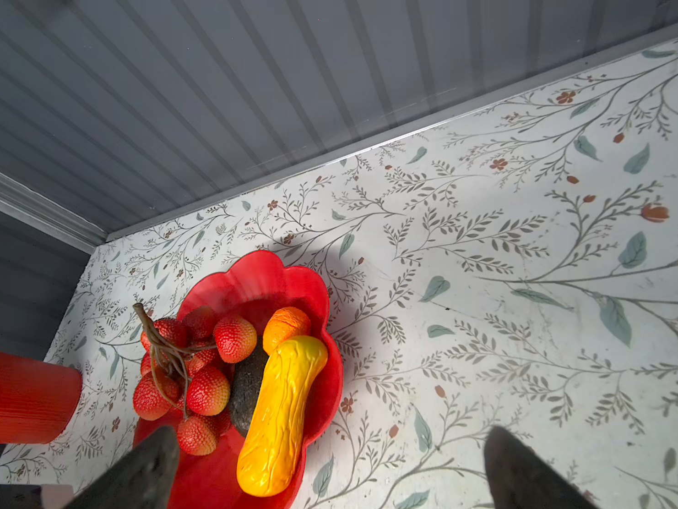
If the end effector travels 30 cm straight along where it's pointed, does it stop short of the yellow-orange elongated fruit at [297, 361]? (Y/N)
N
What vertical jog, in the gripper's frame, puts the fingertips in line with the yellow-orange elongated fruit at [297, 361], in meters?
0.092 down
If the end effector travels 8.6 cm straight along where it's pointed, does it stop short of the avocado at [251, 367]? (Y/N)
Y
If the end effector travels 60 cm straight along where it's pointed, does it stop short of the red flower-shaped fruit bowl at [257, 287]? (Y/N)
N
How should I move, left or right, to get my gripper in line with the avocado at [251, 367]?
left
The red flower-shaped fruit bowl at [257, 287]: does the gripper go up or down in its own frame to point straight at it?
down
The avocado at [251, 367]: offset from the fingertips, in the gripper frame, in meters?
0.075 left, 0.125 down, 0.163 forward
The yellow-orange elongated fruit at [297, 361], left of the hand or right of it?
left
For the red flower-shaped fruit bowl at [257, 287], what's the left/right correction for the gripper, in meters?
0.086 left
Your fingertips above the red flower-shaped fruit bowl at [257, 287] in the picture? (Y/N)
N
